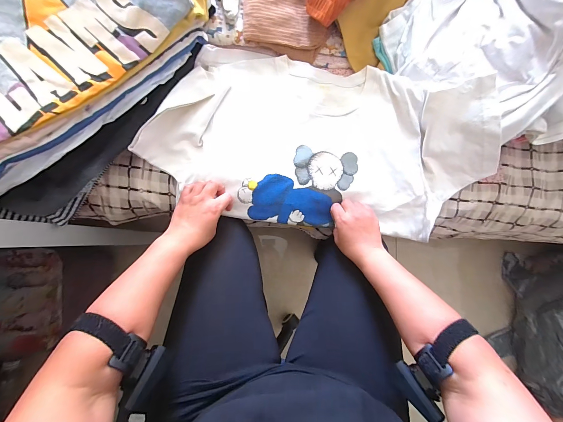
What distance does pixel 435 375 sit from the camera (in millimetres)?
289

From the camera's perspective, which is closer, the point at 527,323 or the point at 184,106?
the point at 184,106

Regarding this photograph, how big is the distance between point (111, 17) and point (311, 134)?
34.0 centimetres

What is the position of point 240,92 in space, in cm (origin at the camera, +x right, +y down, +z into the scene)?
(-7.4, -21.4, 45.7)

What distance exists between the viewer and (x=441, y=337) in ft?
0.980

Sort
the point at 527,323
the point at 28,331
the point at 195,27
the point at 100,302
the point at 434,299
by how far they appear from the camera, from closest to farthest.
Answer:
the point at 100,302 < the point at 434,299 < the point at 195,27 < the point at 28,331 < the point at 527,323

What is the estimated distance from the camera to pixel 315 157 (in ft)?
1.529

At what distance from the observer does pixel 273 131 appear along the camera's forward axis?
461mm

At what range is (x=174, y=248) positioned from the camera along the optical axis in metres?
0.364

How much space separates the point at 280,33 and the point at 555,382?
134.1 cm

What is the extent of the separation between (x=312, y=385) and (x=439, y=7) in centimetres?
65.6

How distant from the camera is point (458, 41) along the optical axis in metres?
0.436

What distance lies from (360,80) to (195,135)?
0.329 metres

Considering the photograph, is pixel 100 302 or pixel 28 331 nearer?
pixel 100 302

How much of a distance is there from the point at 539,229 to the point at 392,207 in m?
0.337

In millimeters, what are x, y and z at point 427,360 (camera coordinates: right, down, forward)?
(173, 178, 299)

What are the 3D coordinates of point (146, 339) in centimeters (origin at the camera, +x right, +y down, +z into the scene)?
(-15.9, 15.1, 29.6)

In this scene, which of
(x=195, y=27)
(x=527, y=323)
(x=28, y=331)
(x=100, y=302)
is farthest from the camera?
(x=527, y=323)

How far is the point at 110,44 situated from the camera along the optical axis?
35.3cm

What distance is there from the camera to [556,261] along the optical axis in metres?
0.970

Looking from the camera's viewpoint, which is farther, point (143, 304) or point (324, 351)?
point (324, 351)

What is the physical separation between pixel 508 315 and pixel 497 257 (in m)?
0.231

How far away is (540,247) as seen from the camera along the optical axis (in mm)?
991
